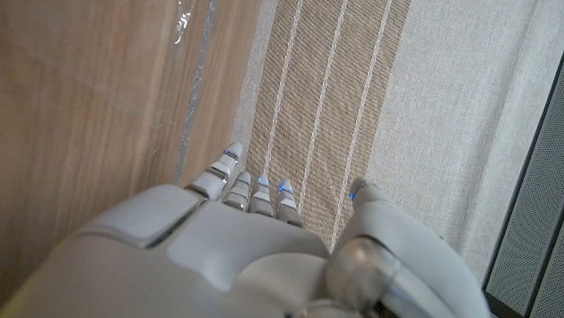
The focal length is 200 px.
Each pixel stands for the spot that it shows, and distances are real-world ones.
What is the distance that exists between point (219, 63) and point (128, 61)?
0.624 ft

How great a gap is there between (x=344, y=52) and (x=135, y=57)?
1.554 feet

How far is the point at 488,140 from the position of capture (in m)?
0.537

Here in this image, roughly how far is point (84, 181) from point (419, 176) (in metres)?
0.636

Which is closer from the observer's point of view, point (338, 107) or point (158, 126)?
point (158, 126)

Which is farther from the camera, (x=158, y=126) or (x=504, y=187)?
(x=504, y=187)

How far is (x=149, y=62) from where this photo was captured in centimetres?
16.0

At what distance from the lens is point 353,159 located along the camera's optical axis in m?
0.517

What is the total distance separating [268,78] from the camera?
49.4 centimetres

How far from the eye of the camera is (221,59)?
12.59 inches

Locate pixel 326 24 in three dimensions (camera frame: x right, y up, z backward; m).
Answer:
(0.108, 0.301, -0.495)

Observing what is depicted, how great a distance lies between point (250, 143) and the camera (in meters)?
0.500

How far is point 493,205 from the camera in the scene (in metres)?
0.551

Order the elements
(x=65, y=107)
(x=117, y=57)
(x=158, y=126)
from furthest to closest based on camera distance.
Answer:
1. (x=158, y=126)
2. (x=117, y=57)
3. (x=65, y=107)

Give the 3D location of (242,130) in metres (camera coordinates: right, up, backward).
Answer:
(-0.100, 0.065, -0.498)

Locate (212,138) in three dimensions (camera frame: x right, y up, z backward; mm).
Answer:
(-131, 34, -368)

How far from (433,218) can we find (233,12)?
0.646 m

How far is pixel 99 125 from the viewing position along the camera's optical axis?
12.7 cm

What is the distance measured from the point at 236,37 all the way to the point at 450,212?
2.161ft

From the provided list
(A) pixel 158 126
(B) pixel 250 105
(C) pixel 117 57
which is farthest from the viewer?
(B) pixel 250 105

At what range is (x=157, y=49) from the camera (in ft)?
0.542

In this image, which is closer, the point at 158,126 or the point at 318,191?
the point at 158,126

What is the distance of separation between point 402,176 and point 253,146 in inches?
15.56
